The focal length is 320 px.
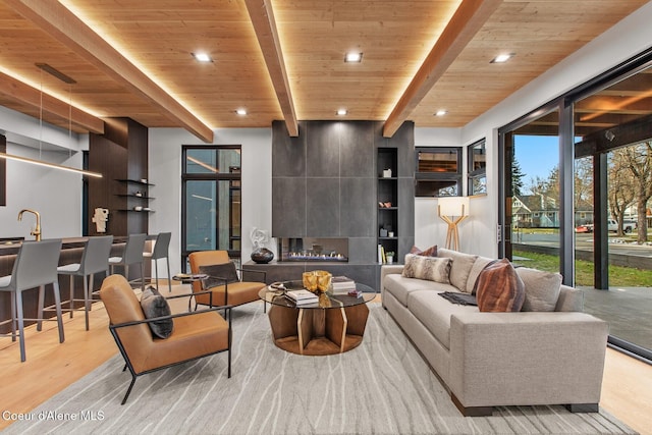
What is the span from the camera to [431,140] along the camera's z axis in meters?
6.12

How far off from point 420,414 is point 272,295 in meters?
1.68

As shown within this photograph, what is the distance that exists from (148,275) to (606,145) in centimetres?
686

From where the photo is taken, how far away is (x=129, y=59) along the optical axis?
3461 mm

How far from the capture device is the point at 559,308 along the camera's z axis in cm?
220

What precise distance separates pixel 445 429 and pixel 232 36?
3496 millimetres

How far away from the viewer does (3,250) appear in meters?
3.12

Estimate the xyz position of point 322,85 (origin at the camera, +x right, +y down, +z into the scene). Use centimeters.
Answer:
(-5, -168, 410)

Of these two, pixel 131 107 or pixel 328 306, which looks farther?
pixel 131 107

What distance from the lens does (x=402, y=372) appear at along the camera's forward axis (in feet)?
8.12

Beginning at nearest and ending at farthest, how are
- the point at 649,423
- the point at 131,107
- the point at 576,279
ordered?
the point at 649,423
the point at 576,279
the point at 131,107

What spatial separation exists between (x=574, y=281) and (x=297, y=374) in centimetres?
315

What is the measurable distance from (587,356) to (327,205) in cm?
405

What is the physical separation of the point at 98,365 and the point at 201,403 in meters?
1.22

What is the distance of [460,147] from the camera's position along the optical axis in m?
6.11

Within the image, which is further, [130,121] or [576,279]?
[130,121]

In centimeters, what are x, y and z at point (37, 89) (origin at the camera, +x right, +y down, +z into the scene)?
(-394, -175, 440)

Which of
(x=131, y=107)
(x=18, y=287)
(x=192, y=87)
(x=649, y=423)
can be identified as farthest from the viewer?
(x=131, y=107)

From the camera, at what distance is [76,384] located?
7.59ft

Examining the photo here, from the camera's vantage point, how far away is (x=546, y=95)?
3725 mm

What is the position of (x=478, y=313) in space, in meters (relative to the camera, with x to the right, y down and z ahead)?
(1.00, 0.63, 2.12)

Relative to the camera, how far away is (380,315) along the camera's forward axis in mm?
3979
